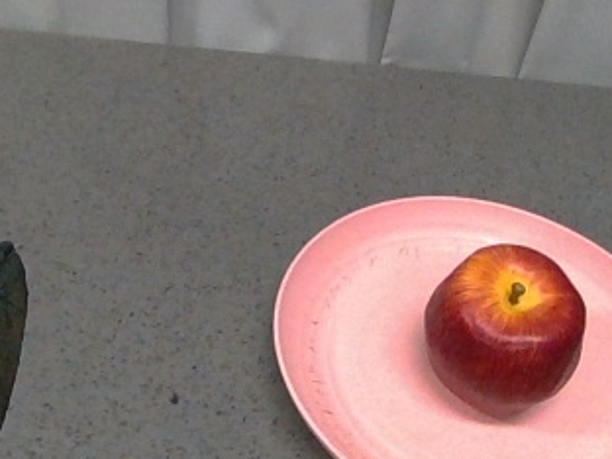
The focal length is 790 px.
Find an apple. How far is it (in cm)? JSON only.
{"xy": [505, 318], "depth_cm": 37.7}
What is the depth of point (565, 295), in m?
0.386
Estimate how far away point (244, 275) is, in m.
0.495
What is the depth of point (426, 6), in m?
0.694
